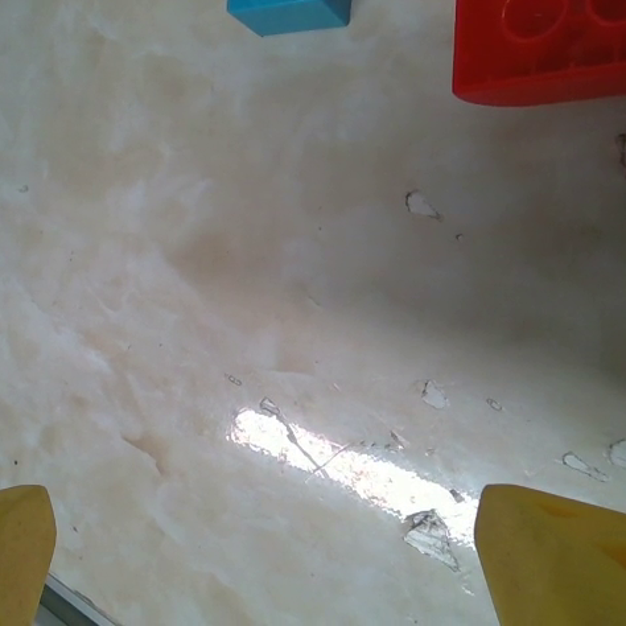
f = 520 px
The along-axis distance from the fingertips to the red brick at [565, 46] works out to 5.3 cm.
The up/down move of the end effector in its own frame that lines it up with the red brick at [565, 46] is 7.6 cm up.
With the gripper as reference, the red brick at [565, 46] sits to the right.
